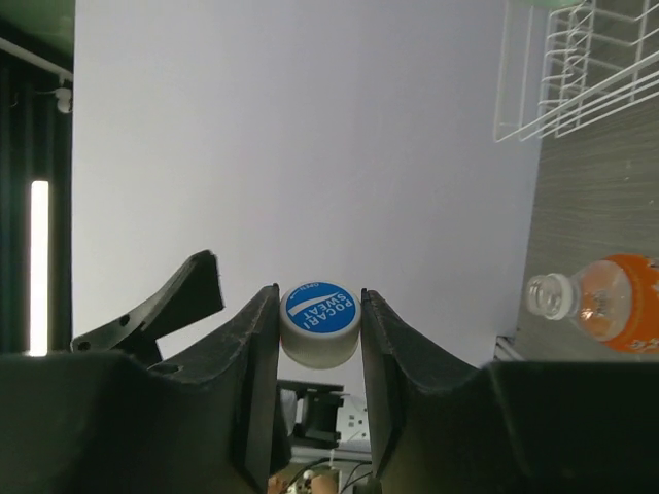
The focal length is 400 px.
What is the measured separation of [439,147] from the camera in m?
0.810

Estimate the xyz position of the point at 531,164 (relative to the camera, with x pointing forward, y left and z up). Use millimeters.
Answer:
(780, -391, 161)

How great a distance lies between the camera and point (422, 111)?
0.803m

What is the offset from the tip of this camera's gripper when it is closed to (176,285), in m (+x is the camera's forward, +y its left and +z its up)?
(0.112, 0.097, -0.007)

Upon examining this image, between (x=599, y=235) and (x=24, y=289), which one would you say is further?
(x=24, y=289)

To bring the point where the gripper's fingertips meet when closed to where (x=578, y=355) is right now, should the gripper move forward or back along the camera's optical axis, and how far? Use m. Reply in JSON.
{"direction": "forward", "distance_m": 0.416}

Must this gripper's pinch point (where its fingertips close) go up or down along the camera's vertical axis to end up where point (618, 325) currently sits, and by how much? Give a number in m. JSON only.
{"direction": "down", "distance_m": 0.031}

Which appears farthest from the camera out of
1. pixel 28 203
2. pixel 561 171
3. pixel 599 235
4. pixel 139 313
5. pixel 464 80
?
pixel 28 203

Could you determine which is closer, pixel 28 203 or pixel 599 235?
pixel 599 235

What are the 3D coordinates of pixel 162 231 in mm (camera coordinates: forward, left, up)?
(850, 357, 33)

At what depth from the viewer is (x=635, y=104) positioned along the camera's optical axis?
1.619ft

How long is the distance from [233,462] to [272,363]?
0.035 m

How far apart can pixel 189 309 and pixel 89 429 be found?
0.819 feet

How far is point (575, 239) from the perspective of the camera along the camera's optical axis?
0.600m

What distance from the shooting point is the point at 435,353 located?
0.084 meters

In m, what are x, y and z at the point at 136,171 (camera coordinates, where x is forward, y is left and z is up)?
(0.839, 0.407, 0.157)

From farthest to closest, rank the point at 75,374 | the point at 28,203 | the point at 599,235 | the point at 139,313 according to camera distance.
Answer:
the point at 28,203 → the point at 599,235 → the point at 139,313 → the point at 75,374

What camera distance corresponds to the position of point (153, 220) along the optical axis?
849mm

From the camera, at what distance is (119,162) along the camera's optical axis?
2.748 ft

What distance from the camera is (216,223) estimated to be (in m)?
0.844

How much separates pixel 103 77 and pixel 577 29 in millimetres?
868

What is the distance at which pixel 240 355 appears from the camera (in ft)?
0.268

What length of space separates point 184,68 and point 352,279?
0.551 m

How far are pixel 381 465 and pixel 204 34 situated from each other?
89.7cm

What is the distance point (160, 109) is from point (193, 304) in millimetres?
689

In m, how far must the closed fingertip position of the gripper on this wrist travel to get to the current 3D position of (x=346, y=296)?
0.013

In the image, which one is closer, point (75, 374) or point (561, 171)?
point (75, 374)
